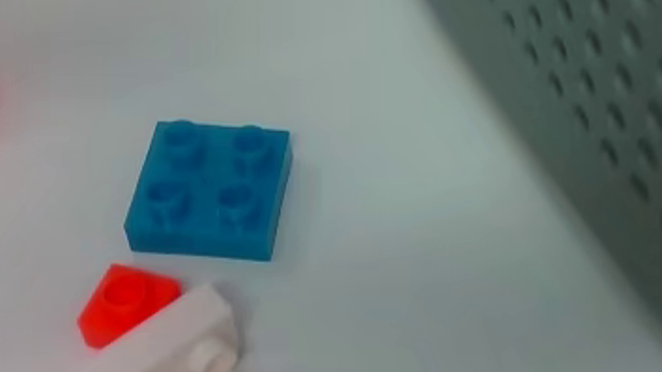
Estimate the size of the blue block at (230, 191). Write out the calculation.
True size ~ 3.1 cm
Edge pixels: (138, 184), (283, 196)
Apparent size = sqrt((283 - 138)**2 + (196 - 184)**2) = 145 px
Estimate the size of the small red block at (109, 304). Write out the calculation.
True size ~ 1.8 cm
Edge pixels: (79, 325), (155, 275)
Apparent size = sqrt((155 - 79)**2 + (325 - 275)**2) = 91 px
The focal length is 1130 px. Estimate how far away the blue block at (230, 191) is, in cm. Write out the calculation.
Depth = focal length * true size / apparent size = 1130 * 3.1 / 145 = 24.2 cm
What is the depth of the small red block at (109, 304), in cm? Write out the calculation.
Depth = focal length * true size / apparent size = 1130 * 1.8 / 91 = 22.4 cm
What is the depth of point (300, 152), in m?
0.268
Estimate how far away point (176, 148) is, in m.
0.250
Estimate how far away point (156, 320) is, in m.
0.223
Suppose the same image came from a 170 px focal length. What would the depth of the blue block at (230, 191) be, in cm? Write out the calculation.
Depth = focal length * true size / apparent size = 170 * 3.1 / 145 = 3.6 cm
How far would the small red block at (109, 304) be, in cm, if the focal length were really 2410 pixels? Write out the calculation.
Depth = focal length * true size / apparent size = 2410 * 1.8 / 91 = 47.7 cm
